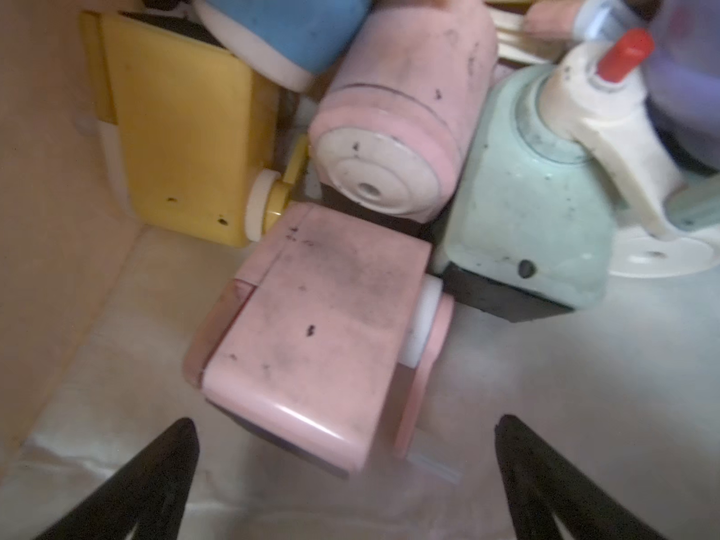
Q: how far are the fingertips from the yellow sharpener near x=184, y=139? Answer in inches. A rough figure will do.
5 inches

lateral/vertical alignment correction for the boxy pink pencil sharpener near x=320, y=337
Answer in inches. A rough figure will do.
left: 0 inches; up: 1 inch

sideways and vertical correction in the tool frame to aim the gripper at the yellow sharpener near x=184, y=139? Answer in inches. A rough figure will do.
left: 3 inches; up: 3 inches

